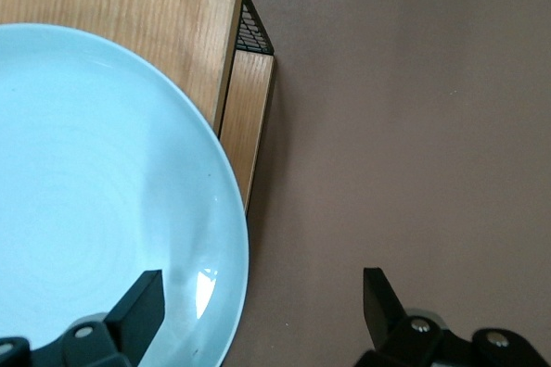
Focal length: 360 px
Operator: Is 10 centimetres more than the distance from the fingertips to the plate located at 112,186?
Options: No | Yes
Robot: Yes
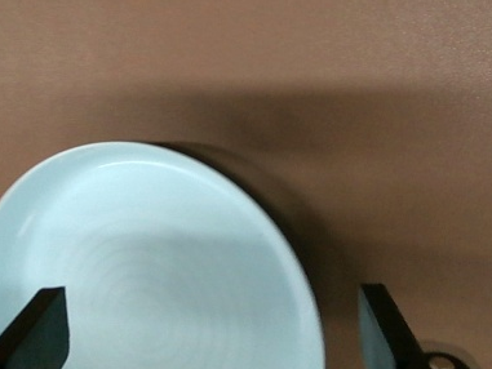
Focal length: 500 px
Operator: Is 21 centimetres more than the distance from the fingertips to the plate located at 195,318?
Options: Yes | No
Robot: Yes
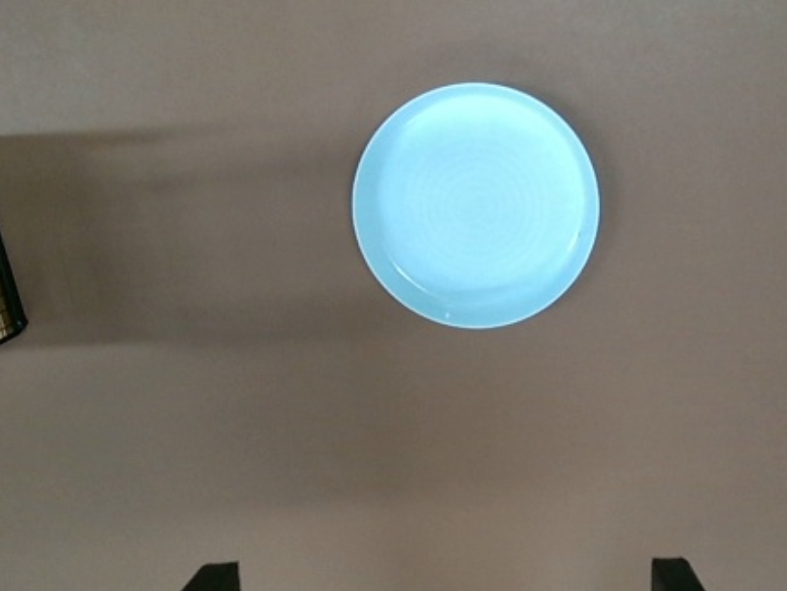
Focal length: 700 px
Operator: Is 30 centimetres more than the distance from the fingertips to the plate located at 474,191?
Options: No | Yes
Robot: No
